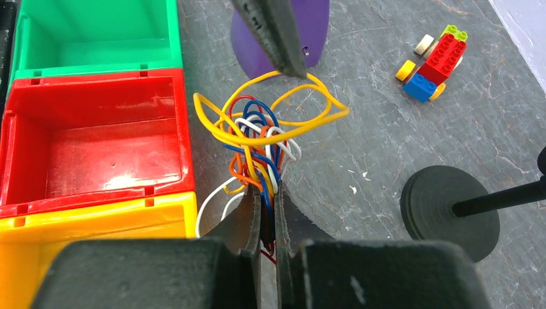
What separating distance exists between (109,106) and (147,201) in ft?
0.42

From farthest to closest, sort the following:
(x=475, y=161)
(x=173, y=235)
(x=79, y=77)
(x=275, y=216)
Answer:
(x=475, y=161) > (x=173, y=235) > (x=79, y=77) > (x=275, y=216)

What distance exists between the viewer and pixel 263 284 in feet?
0.92

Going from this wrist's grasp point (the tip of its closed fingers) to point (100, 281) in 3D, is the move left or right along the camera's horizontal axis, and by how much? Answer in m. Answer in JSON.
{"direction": "left", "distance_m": 0.018}

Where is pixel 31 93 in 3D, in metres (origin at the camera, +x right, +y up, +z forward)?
(-0.211, 0.055, 0.243)

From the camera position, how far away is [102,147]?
304mm

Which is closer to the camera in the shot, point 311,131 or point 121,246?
point 121,246

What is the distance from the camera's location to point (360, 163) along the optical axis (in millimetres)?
340

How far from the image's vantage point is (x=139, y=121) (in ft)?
1.04

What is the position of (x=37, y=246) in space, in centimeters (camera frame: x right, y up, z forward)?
(-21.6, -8.4, 25.4)

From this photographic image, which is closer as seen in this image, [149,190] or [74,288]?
[74,288]

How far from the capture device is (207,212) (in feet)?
0.97

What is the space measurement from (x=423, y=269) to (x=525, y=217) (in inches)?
17.20

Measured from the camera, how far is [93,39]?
346 millimetres

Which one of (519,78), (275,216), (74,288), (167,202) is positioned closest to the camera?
(74,288)

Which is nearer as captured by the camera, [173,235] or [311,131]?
[173,235]

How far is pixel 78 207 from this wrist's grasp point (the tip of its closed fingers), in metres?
0.16

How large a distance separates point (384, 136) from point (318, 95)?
0.329 ft

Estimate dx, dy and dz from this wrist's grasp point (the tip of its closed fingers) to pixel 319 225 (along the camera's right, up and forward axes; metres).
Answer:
(0.054, -0.061, 0.158)

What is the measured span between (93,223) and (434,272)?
9.92 inches

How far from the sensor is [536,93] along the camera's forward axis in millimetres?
421

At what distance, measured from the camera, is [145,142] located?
0.31 m

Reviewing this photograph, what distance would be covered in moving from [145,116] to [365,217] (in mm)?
275

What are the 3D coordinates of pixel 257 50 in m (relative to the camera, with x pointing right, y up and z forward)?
(-0.016, 0.120, 0.319)

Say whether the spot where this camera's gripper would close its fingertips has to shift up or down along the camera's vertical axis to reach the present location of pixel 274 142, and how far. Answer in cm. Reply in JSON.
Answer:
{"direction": "up", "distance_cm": 2.3}

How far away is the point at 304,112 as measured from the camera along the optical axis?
35.7 cm

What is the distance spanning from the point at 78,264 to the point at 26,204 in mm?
236
